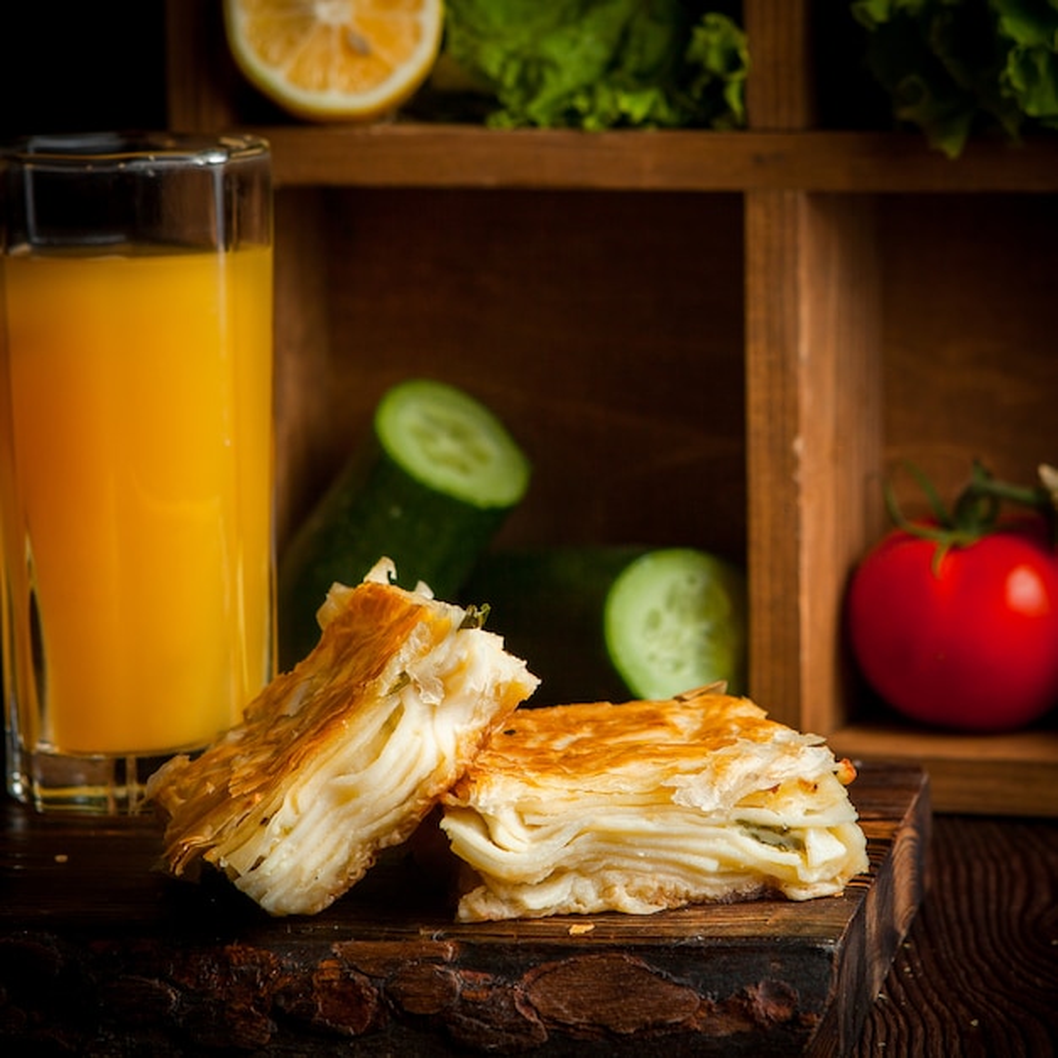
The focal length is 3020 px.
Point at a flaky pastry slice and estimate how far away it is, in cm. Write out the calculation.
Location: (651, 810)
Edges: (441, 820), (850, 803)
Size in pixels = sqrt((850 - 441)^2 + (820 - 803)^2) = 409 px
Actual size: about 9.3 cm
Depth = focal length * actual size / size in pixels = 3020 * 9.3 / 409 = 68.7 cm
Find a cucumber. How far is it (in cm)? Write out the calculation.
Location: (616, 617)
Edges: (463, 600), (744, 634)
Size in pixels = sqrt((744 - 463)^2 + (634 - 600)^2) = 283 px
Actual size: about 8.2 cm
Depth = focal length * actual size / size in pixels = 3020 * 8.2 / 283 = 87.5 cm
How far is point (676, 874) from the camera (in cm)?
69.1
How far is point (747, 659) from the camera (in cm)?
87.6
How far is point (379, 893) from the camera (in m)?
0.706
